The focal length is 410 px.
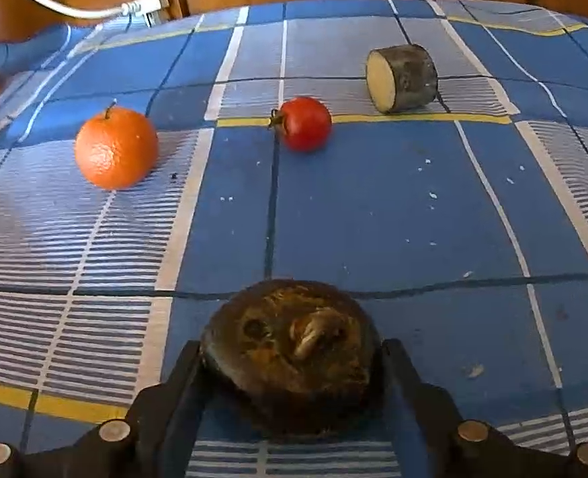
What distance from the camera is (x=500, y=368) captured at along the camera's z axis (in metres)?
0.115

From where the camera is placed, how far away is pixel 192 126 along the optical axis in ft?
0.707

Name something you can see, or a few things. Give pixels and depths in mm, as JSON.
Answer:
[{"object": "dark brown round fruit", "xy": [291, 355], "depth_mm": 101}, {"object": "cut dark-skinned chunk", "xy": [400, 76], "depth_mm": 193}, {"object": "small red tomato", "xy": [304, 123], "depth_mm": 183}]

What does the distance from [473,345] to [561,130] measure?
0.157 meters

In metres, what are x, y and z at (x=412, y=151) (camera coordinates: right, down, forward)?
(0.057, -0.042, 0.189)

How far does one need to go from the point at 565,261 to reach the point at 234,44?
0.266 metres

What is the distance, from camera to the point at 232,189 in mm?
179

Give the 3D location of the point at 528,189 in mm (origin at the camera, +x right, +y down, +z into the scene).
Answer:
(108, -23, 168)

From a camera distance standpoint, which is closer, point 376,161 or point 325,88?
point 376,161

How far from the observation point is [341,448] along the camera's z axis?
0.340ft

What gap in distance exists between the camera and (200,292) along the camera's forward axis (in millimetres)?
143

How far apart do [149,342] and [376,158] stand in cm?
12.6

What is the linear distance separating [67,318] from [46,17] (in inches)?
16.51

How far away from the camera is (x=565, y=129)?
19.8cm

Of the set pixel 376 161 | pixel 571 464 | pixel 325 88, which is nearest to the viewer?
pixel 571 464

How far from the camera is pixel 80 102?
0.810ft

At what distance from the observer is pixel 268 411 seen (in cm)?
9.5

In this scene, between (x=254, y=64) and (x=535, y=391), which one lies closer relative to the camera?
(x=535, y=391)
